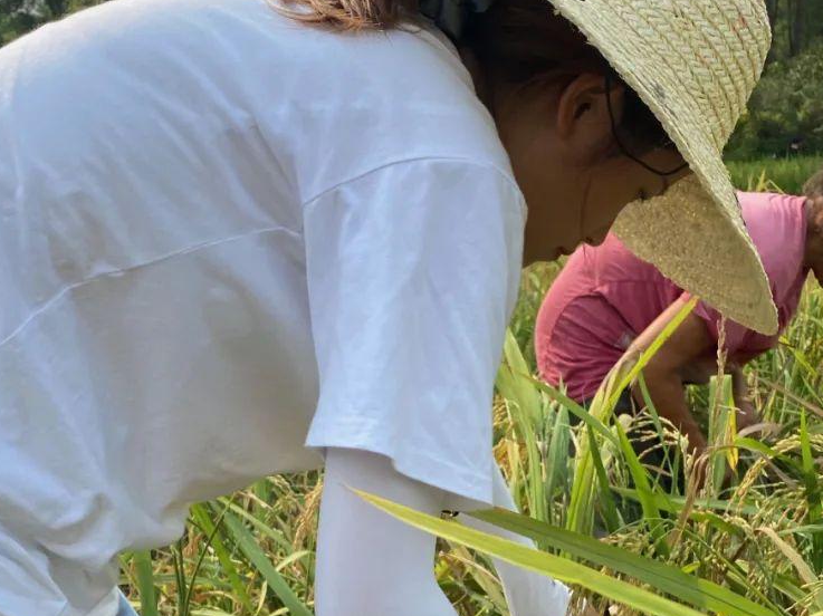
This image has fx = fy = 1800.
From the lens, the straw hat is about 1.231 m away.
The camera sees the hat crown at a depth of 1.250 m.
The 3D distance between the hat crown near (668, 3) and the straw hat near (667, 61) comes to 0.049 m.
The point at (27, 566) appears at a camera distance of 1.154 m.
Relative to the camera, the t-shirt sleeve near (413, 314) sits at a depth of 1.069 m.
The distance from the point at (41, 335) to the t-shirt sleeve near (413, 314) is 0.241 m.
The scene depth at the point at (556, 45) is 1.227 m.
